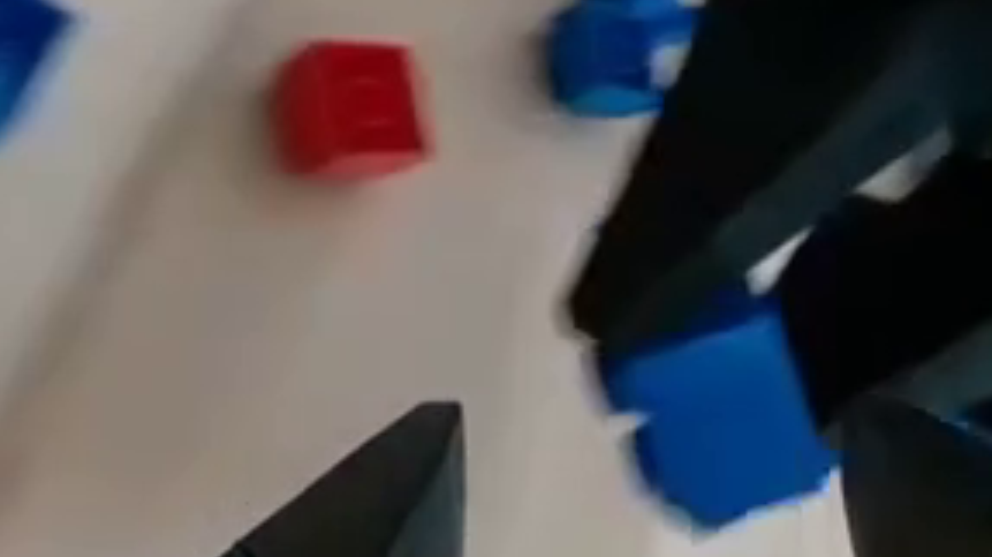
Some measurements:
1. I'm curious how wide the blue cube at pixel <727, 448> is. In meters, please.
0.024 meters
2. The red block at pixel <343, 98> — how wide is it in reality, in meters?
0.038 meters
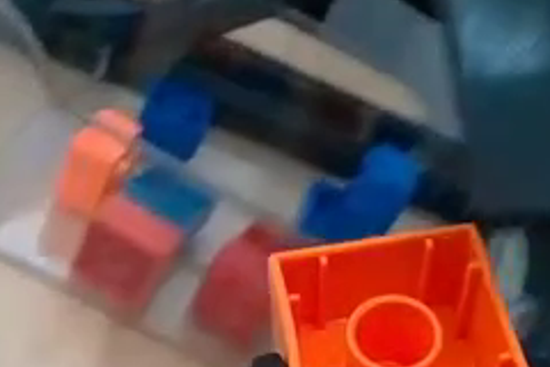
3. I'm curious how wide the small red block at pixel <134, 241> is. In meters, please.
0.034 meters
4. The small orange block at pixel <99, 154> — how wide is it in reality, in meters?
0.024 meters
